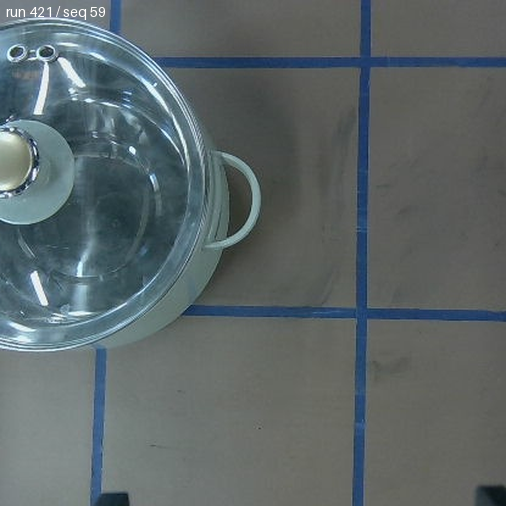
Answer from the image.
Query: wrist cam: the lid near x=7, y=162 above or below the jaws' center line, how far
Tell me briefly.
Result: Moving 0.121 m up aligns it.
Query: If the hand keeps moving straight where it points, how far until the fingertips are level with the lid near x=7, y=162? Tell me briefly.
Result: 0.198 m from the fingertips.
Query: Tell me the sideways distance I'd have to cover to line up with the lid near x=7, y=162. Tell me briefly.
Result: Around 0.165 m to the left.
